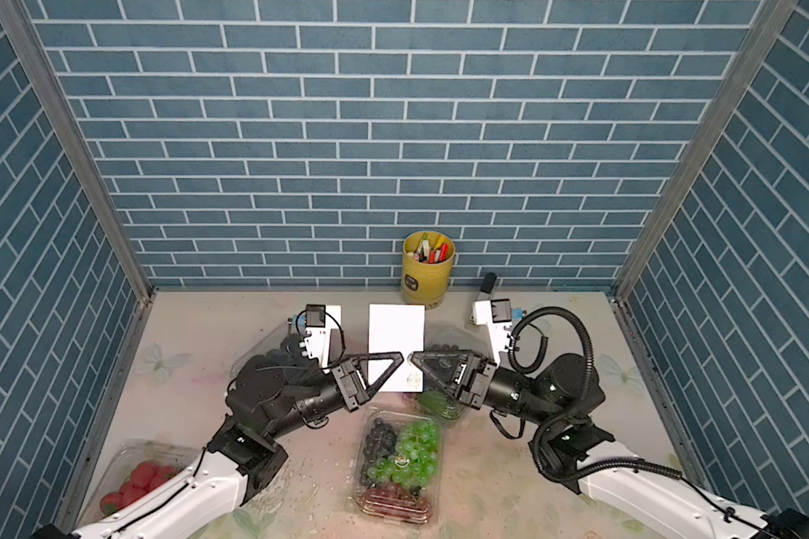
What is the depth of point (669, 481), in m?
0.53
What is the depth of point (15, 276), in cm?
81.0
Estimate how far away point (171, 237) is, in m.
1.16
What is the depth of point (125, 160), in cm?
100.2
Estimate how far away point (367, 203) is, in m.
1.09
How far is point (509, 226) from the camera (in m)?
1.14
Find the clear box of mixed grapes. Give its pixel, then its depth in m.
(400, 454), 0.873 m
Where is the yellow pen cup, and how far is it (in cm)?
(427, 263), 109.9 cm
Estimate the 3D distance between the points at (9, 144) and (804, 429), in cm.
131.6
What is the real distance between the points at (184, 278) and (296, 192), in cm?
39.4
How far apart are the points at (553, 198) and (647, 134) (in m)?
0.20
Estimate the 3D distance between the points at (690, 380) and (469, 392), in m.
0.66
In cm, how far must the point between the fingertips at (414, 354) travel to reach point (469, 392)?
9.4
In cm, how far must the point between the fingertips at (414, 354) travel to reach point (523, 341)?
14.8
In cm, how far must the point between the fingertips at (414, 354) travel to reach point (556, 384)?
18.9
